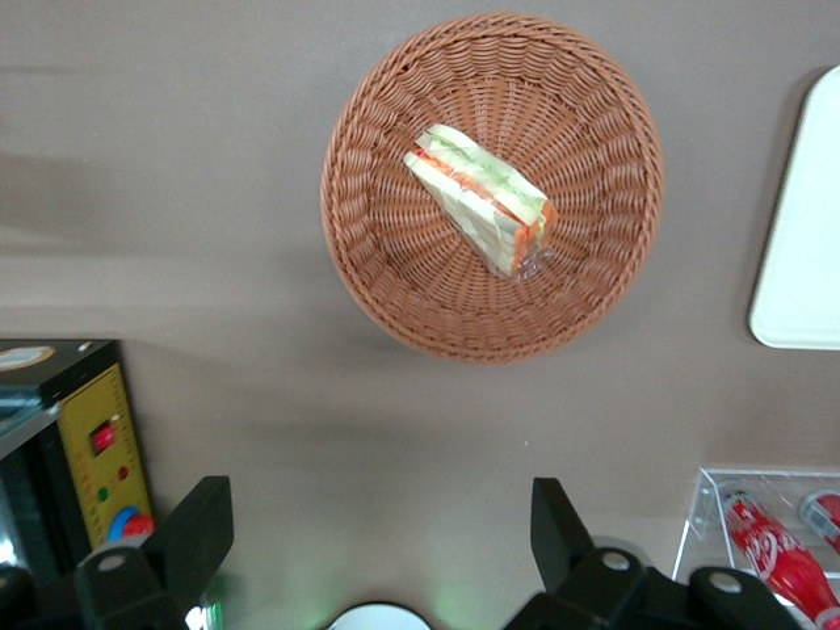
- What is the distance between the camera and the cream tray, in centimeters? Tell me briefly.
- 49.1 centimeters or so.
- Ignore everything else; how wide is the round reddish-brown basket, in centimeters? Answer in a sentence.
- I'd put it at 28.7 centimeters.
- Estimate the distance from the camera to the round reddish-brown basket. Answer in centimeters. Tell me briefly.
- About 48.2 centimeters from the camera.
- distance camera the sandwich
Answer in centimeters. Answer in a sentence.
- I'd say 38.8 centimeters.
